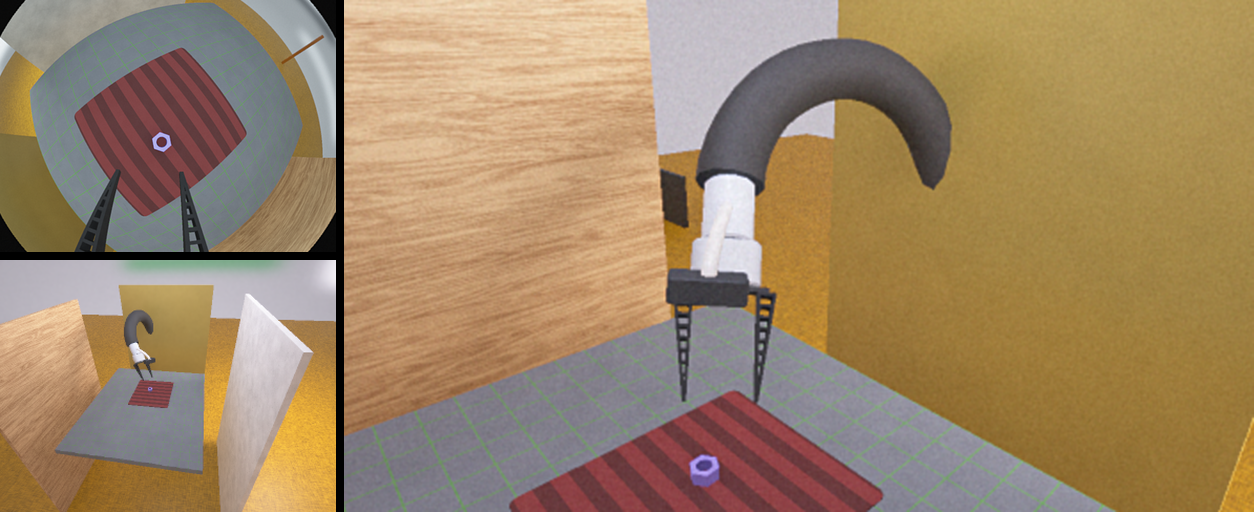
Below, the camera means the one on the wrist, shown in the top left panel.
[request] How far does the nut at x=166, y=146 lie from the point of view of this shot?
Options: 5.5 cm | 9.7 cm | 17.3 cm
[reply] 17.3 cm
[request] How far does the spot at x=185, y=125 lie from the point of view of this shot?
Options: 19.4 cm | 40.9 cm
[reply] 19.4 cm
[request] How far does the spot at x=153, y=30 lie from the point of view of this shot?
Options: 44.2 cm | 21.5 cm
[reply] 21.5 cm
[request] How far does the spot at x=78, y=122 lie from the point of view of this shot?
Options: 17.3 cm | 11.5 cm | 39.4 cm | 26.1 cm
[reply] 17.3 cm
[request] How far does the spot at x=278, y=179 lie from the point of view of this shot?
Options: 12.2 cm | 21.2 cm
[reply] 21.2 cm
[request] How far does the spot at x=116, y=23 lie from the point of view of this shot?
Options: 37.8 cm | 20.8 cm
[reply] 20.8 cm
